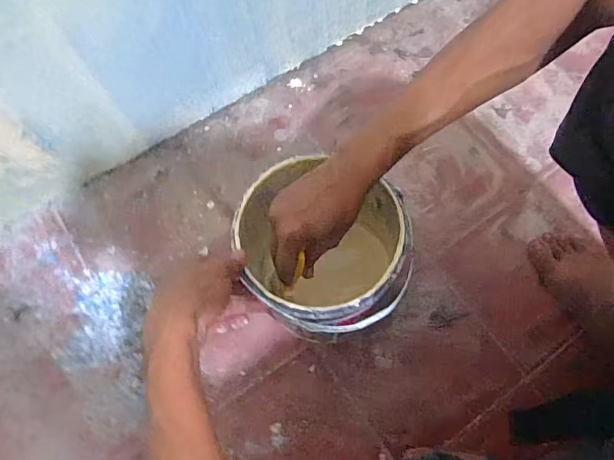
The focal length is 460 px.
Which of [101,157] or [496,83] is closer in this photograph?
[496,83]

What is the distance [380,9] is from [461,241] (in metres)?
0.438

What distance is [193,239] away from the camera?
27.13 inches

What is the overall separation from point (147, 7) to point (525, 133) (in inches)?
21.91

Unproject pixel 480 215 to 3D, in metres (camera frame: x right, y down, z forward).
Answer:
(0.257, -0.022, 0.662)

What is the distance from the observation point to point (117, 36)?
1.919 feet

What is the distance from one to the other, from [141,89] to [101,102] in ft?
0.173

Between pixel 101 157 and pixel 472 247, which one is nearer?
pixel 472 247

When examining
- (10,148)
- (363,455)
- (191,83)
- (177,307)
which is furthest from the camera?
(191,83)

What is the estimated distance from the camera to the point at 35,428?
0.615 meters

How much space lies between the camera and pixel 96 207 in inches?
28.34

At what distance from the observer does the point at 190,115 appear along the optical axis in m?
0.741

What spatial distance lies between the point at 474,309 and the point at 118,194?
1.770 feet

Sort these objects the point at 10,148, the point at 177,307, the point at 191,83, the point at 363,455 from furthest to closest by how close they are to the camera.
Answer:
the point at 191,83 → the point at 10,148 → the point at 363,455 → the point at 177,307

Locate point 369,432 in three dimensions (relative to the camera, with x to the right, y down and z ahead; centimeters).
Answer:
(7.9, 25.2, 56.8)

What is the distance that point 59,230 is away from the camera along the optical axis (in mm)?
713

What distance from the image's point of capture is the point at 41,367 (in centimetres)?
64.4

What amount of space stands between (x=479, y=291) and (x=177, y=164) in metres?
0.486

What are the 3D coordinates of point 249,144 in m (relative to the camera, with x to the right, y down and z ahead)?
(-0.087, -0.134, 0.743)

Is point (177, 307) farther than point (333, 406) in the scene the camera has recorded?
No

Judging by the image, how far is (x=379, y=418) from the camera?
0.573m

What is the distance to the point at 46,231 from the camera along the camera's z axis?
0.714m

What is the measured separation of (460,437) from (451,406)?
0.037 m
